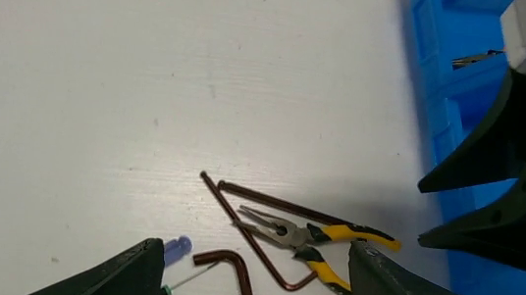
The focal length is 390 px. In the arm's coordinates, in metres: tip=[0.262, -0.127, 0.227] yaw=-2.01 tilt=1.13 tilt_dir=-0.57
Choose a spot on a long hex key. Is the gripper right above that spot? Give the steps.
Long hex key: at (213, 256)
Where the gripper would land: (202, 275)
Offset right in the picture ≈ 0.009 m
Offset up in the picture ≈ 0.016 m
Picture right, in the arm's axes = (cos(yaw), sin(yaw)) = (cos(-2.01), sin(-2.01)) = (-0.425, -0.905)
Picture up, in the arm's axes = (-sin(yaw), cos(yaw)) = (0.905, -0.425)
Move = offset right × picture right + offset up × picture up = 0.009 × (-0.425, -0.905) + 0.016 × (0.905, -0.425) = (0.011, -0.015) m
Target = tip + move = (0.262, -0.127) + (0.011, -0.015) = (0.273, -0.142) m
Length of the move = √(0.011² + (-0.015)²) = 0.019 m
Lined up (within 0.02 m)? 0.019 < 0.02, so yes
